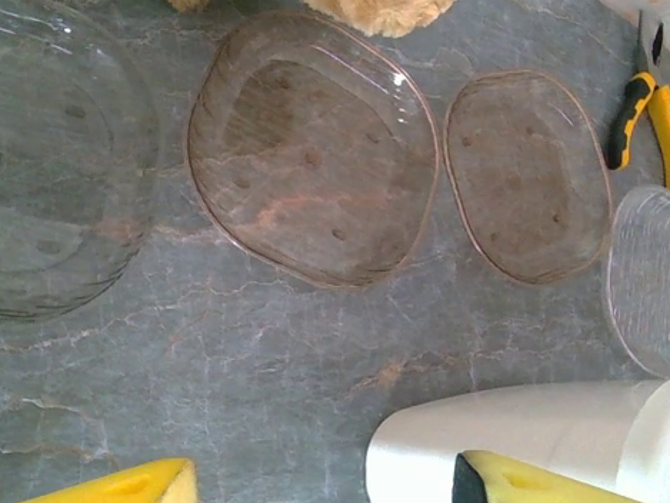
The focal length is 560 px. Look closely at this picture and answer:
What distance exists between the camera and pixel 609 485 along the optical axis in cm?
15.8

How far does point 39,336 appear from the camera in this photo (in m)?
0.238

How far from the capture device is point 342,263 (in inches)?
12.45

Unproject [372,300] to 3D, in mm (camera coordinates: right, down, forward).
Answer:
(21, 28, 322)

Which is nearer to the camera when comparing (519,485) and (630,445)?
(519,485)

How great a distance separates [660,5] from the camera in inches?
18.91

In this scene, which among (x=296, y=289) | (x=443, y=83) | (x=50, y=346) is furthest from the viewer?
(x=443, y=83)

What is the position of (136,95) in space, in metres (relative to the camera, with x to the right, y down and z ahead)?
(-0.098, -0.077, 0.277)

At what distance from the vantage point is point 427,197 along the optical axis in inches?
13.92

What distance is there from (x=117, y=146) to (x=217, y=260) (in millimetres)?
73

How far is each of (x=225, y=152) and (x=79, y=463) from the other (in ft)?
0.539

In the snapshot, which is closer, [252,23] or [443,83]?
[252,23]

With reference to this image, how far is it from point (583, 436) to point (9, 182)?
0.252 metres

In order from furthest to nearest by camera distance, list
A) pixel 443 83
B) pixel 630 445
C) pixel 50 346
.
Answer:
pixel 443 83
pixel 50 346
pixel 630 445

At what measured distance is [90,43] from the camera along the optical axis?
10.67 inches

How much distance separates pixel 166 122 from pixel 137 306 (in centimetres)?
9.3

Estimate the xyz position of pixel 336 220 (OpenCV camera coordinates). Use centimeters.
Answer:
(0.1, -1.7, 32.0)

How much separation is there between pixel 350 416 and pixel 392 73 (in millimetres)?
210

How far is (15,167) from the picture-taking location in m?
0.245

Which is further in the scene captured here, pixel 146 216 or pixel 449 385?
pixel 449 385

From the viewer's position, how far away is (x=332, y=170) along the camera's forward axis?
32.4 cm

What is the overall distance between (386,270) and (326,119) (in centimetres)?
9.4

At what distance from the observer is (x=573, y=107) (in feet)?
1.426
